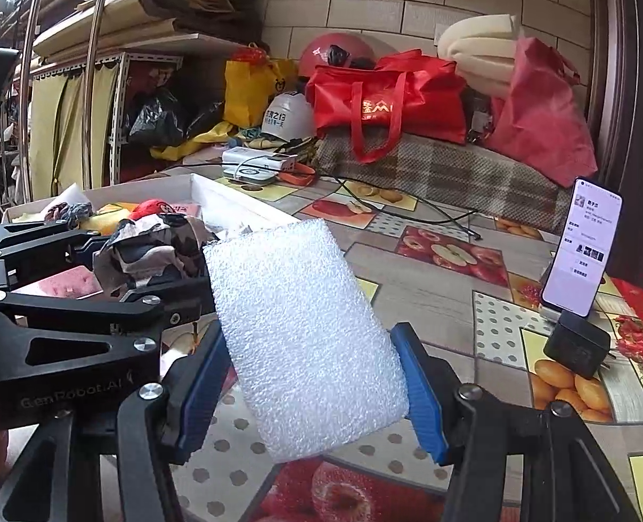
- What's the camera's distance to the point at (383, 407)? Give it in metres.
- Depth: 0.093 metres.
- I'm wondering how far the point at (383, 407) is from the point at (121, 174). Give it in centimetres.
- That's roughly 127.0 centimetres.
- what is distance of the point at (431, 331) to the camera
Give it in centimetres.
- About 28.0 centimetres.
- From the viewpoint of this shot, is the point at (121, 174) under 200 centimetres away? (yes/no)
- Yes
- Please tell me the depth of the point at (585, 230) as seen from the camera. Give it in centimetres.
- The depth is 29.2 centimetres.
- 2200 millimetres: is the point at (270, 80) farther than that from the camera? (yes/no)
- No
